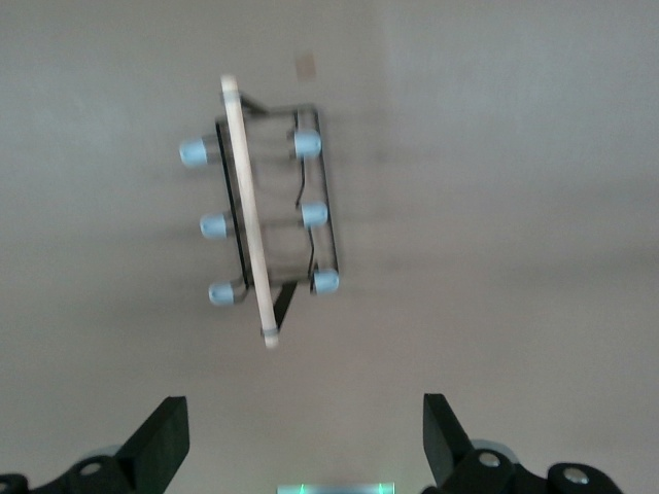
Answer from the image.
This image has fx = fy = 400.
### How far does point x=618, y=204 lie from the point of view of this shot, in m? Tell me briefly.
In camera coordinates, point x=618, y=204 has a depth of 0.523 m.

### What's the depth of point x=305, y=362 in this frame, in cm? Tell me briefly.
Measured from the camera, point x=305, y=362 is 59.0 cm away.

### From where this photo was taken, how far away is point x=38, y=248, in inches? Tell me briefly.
Seen from the camera, point x=38, y=248 lies at a depth of 21.9 in.

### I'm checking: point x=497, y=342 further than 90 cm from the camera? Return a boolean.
False

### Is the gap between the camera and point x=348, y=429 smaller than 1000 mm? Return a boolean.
True

